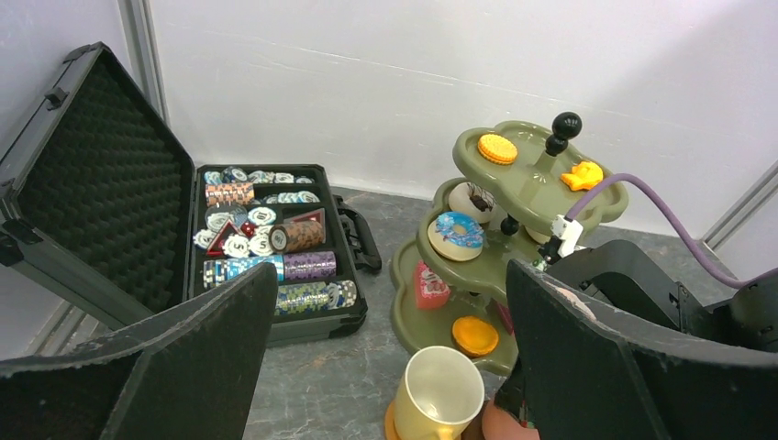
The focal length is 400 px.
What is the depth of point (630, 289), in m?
0.202
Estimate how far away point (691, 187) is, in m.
0.828
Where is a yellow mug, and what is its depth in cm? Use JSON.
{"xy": [439, 401], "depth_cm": 44.1}
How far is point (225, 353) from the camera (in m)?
0.103
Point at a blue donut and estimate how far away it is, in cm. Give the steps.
Pixel: (461, 229)
Edge pixels: (435, 221), (482, 237)
Apparent size = sqrt((482 - 435)^2 + (237 - 221)^2) = 50 px
Real size: about 6.0 cm
Distance from the camera = focal length * real size / apparent size = 400 * 6.0 / 50 = 48.0 cm
